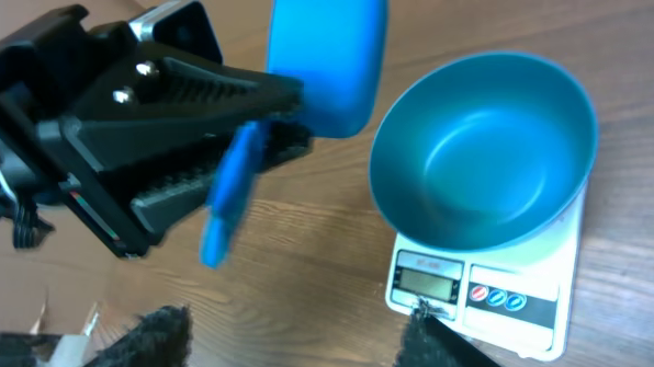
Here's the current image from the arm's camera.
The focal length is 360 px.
If only the right half of the picture were blacked out, would the white scale at (499, 289) be mostly blacked out too?
Yes.

Which half of the photo should I crop off to keep the white scale at (499, 289), left or right?
Left.

